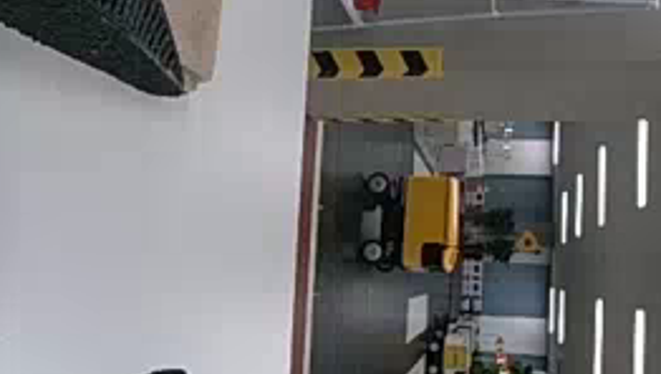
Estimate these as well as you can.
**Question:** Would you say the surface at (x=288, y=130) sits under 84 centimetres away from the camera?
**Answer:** Yes.

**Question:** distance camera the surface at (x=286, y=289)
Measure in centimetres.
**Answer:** Close to 64.2 centimetres.

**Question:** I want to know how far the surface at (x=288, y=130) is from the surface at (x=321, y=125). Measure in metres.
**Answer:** Around 2.687 metres.

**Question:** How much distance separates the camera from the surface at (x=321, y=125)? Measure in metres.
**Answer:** Around 3.322 metres.

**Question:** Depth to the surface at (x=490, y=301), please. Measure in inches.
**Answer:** 479.9 inches from the camera.

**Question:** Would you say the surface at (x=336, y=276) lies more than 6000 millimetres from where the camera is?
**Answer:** No.

